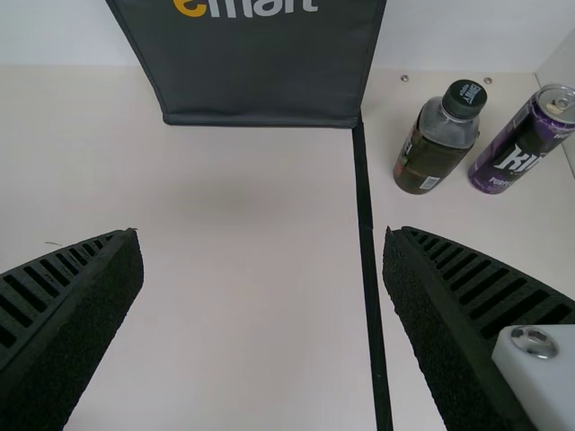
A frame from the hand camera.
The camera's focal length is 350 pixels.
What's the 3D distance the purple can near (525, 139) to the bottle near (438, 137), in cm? Best guess: 10.3 cm.
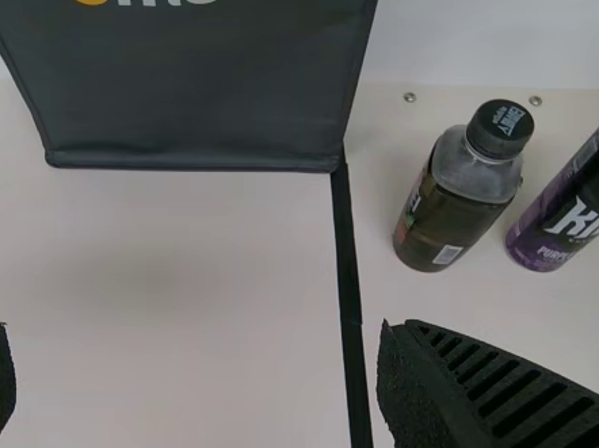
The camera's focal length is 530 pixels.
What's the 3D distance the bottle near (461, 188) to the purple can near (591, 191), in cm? Best guess: 10.3 cm.
